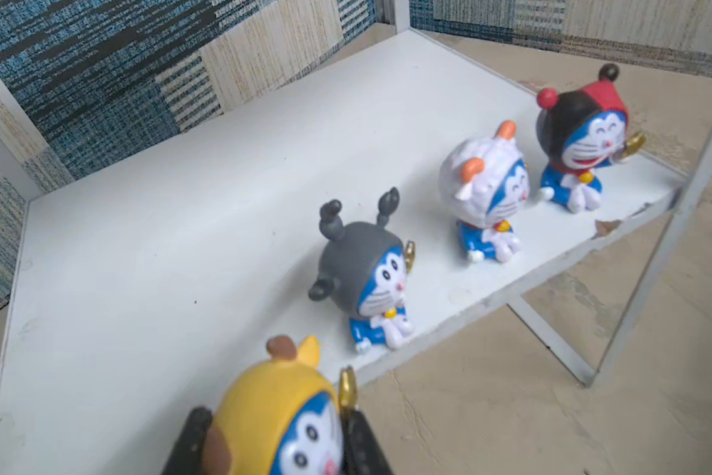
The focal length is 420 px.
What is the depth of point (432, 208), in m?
0.19
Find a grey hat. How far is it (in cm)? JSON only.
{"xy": [361, 241], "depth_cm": 13.3}
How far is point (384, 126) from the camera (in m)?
0.24
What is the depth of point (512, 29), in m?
0.62
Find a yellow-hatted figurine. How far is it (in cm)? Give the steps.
Location: (273, 445)
Opposite edges: (203, 456), (342, 457)
Size in the image = sqrt((342 - 203)^2 + (457 - 456)^2) = 139 px
True size: about 2.6 cm
Distance from the camera = focal length * true size / size in the image = 420 * 2.6 / 139 = 7.9 cm
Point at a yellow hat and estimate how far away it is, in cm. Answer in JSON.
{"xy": [277, 385], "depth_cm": 8.3}
